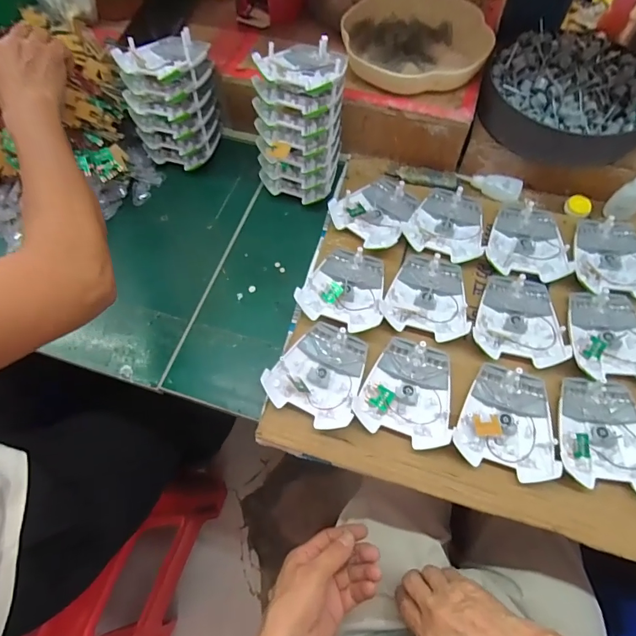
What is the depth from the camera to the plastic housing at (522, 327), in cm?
47.7
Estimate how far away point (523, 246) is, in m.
0.518
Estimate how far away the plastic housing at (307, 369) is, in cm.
45.2
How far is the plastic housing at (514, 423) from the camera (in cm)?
42.9
